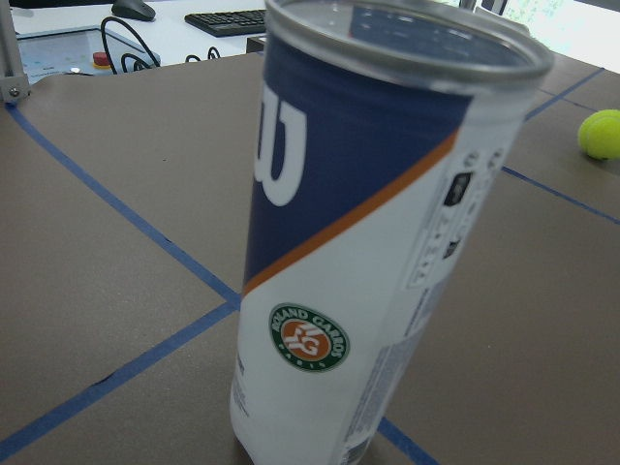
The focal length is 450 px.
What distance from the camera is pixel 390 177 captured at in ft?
0.353

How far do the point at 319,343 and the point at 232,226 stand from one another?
24.6cm

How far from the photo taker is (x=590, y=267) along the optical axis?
1.371 ft

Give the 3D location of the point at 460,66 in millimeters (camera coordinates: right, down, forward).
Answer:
(30, -34, 91)

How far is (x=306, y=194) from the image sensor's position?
0.119 metres

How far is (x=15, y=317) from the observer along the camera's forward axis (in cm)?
27.4

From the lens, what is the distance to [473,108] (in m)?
0.098

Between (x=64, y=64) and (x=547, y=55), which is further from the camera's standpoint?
(x=64, y=64)

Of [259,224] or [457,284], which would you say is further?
[457,284]

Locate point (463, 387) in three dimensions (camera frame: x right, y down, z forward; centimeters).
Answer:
(9.8, 9.9, 28.8)

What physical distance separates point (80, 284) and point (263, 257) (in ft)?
0.703

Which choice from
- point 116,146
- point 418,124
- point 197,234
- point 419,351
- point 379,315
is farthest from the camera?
point 116,146

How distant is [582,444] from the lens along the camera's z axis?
270 millimetres

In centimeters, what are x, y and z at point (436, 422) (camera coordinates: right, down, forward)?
(7.4, 11.1, 26.5)

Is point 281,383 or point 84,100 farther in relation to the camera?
point 84,100

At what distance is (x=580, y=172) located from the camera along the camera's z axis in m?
0.584

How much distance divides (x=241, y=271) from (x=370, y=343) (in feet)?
0.677

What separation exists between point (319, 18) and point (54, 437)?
22.9 centimetres

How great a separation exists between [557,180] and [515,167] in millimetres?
51

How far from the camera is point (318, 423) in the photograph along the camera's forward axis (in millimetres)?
175

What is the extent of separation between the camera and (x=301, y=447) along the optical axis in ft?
0.612

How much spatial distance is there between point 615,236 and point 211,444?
0.453m

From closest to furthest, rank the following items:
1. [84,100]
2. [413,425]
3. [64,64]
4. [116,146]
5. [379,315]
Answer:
[379,315] < [413,425] < [116,146] < [84,100] < [64,64]
